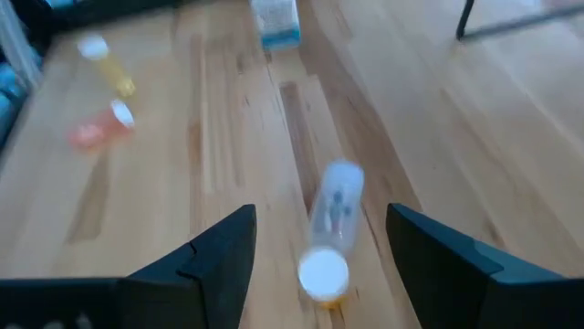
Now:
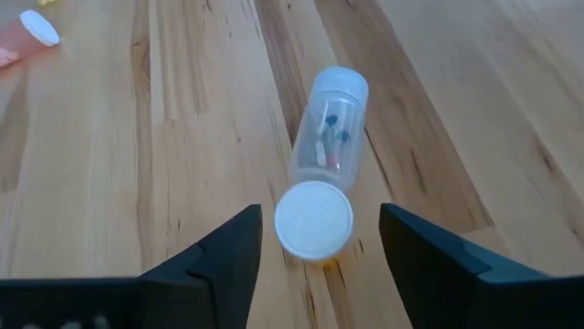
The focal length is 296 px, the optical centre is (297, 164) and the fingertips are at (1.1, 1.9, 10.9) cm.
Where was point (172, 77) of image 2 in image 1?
[218, 157]
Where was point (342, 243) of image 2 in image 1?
[341, 289]
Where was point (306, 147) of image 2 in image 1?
[319, 219]
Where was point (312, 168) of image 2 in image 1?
[322, 234]
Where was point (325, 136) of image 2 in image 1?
[332, 210]
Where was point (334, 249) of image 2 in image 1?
[338, 292]
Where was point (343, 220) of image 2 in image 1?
[342, 274]
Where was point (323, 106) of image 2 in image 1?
[332, 187]
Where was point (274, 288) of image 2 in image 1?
[291, 324]
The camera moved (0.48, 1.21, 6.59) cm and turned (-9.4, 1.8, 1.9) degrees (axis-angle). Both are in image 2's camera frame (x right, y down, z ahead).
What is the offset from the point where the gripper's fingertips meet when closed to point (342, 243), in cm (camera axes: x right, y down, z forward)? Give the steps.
Same point in image 1: (341, 289)
Lens distortion: small
Without the rotation = (341, 289) rotated by (9.4, -1.8, -1.9) degrees = (333, 233)
Parallax in y = 233 - 243 = -10 px
Pixels from centre = 233 - 164 = 69 px
Depth = (focal length × move down - pixels from centre × move ahead) / parallax = (296 × 1.21 - 69 × 6.59) / (-10) = (358.16 - 454.71) / (-10) = -96.55 / (-10) = 9.7 cm
Right of the camera = (x - centre x) × depth / focal length = (342 - 297) × 9.7 / 296 = 1.5 cm
Down from the camera = (y - centre y) × depth / focal length = (243 - 164) × 9.7 / 296 = 2.6 cm
Offset = (right, down, depth) - fingertips = (1.5, 2.6, 9.7) - (1.1, 1.9, 10.9) = (0.4, 0.7, -1.2) cm
Between the fingers? yes
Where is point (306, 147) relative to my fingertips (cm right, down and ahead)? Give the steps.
Same point in image 1: (319, 219)
Lens distortion: small
Without the rotation = (319, 219) rotated by (9.4, -1.8, -1.9) degrees = (310, 169)
Parallax in y = 169 - 147 = 22 px
Pixels from centre = 169 - 164 = 5 px
Depth = (focal length × move down - pixels from centre × move ahead) / parallax = (296 × 1.21 - 5 × 6.59) / 22 = (358.16 - 32.95) / 22 = 325.21 / 22 = 14.8 cm
Right of the camera = (x - centre x) × depth / focal length = (306 - 297) × 14.8 / 296 = 0.5 cm
Down from the camera = (y - centre y) × depth / focal length = (147 - 164) × 14.8 / 296 = -0.9 cm
Offset = (right, down, depth) - fingertips = (0.5, -0.9, 14.8) - (1.1, 1.9, 10.9) = (-0.6, -2.8, 3.9) cm
Between the fingers? no
